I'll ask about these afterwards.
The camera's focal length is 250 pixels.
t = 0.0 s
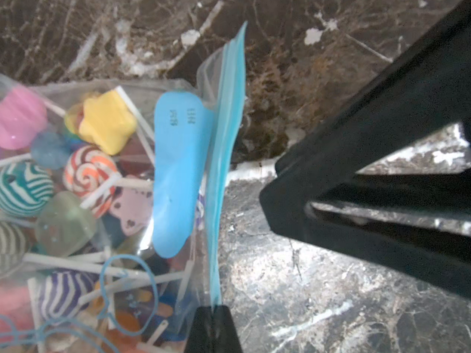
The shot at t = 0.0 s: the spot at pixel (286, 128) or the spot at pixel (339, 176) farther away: The spot at pixel (286, 128).
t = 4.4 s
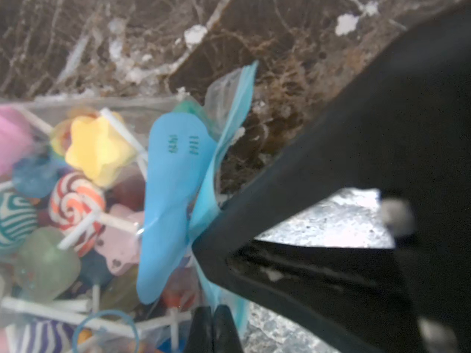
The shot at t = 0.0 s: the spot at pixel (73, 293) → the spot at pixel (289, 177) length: 3.3 inches.
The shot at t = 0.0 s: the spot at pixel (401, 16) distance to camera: 5.8 inches.
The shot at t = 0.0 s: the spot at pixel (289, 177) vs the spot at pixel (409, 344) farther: The spot at pixel (409, 344).
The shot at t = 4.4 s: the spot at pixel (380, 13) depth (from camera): 4.4 inches.
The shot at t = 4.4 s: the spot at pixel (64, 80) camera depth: 3.7 inches.
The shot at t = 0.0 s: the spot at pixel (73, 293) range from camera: 3.3 inches.
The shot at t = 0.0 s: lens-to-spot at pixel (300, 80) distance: 5.3 inches.
